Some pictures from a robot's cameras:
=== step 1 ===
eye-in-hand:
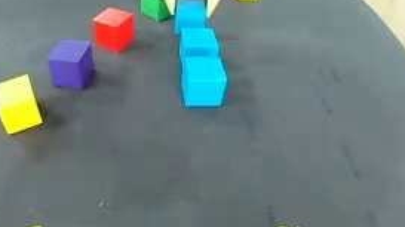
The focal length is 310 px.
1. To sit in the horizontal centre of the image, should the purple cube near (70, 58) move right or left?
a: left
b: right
b
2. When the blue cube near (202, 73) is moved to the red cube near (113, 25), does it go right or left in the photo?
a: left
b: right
a
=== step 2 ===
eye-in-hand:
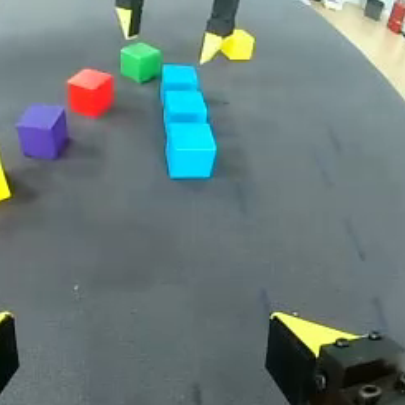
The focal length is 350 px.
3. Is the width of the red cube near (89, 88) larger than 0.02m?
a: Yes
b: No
a
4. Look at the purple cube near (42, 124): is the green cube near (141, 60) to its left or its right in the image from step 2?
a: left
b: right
b
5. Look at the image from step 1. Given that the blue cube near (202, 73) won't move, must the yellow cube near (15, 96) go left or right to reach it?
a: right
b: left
a
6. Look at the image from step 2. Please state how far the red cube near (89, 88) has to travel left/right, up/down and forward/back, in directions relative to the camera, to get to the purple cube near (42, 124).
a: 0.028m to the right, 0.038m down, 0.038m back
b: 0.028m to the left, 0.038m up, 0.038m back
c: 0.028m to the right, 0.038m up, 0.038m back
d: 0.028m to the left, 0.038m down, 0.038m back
d
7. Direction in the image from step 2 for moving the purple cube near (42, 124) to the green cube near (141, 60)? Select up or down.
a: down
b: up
b
